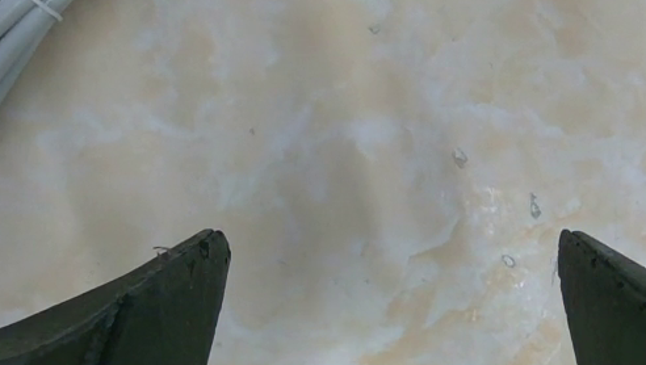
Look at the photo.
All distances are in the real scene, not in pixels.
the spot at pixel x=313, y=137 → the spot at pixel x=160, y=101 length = 2.3 inches
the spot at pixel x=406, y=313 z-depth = 8.8 inches
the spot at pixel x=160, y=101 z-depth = 8.6 inches
